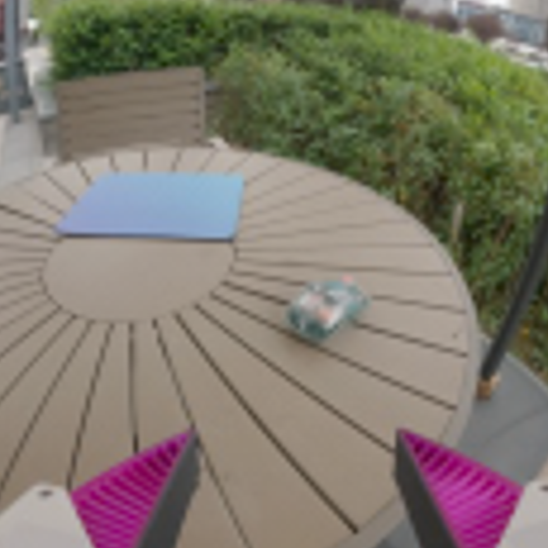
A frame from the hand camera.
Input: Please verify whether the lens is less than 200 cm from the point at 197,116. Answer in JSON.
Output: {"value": true}
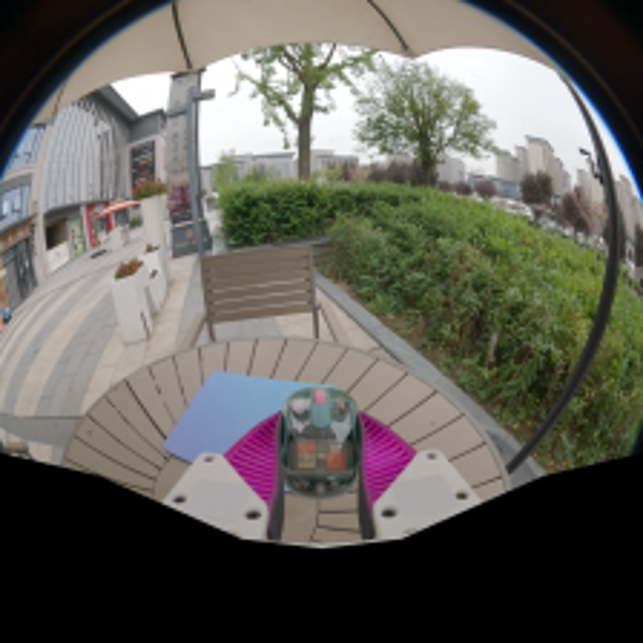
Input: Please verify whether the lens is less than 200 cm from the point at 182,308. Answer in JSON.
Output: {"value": false}
